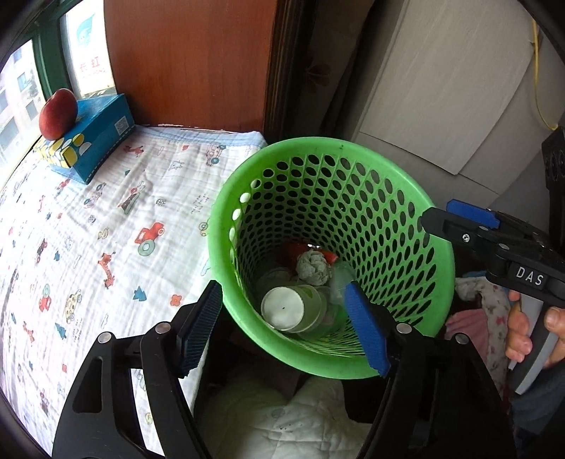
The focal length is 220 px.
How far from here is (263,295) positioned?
35.7 cm

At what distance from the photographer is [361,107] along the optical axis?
48.5 cm

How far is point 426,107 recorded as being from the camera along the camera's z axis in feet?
1.28

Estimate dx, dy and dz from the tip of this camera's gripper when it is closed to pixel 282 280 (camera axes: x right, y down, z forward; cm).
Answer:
(-0.3, 5.4, 23.7)

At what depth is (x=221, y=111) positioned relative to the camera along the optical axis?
298 mm

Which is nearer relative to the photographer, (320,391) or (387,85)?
(320,391)

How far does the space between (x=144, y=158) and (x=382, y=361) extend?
37.7 cm

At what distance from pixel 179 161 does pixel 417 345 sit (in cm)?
32.9

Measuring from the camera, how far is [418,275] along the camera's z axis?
0.771ft

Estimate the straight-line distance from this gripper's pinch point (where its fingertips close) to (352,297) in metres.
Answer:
0.04

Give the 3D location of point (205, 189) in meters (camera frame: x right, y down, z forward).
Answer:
(-0.100, -0.050, 0.261)

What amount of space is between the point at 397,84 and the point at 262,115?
0.34 m

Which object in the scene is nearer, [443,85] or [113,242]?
[113,242]

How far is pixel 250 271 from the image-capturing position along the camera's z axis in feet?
1.08

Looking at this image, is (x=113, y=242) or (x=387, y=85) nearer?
(x=113, y=242)

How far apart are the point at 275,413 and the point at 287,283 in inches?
8.86

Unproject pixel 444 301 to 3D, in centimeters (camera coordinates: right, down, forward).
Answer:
(16.3, 7.5, 16.9)

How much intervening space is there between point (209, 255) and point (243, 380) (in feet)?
1.02

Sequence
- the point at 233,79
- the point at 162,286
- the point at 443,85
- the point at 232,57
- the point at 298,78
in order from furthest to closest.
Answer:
1. the point at 298,78
2. the point at 443,85
3. the point at 233,79
4. the point at 232,57
5. the point at 162,286

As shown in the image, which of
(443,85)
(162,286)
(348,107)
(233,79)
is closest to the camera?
(162,286)

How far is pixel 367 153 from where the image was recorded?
0.877 ft

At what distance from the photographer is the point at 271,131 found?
335 millimetres

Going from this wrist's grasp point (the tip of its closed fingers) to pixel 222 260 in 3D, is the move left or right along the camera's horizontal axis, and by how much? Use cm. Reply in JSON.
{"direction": "left", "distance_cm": 4.8}

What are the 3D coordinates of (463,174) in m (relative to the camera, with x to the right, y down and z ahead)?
(0.576, -0.172, 0.511)

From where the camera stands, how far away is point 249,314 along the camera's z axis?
5.73 inches

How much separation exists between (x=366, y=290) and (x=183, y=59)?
479 millimetres

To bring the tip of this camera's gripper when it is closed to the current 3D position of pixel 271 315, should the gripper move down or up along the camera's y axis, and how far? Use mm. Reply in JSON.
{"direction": "down", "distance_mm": 68}
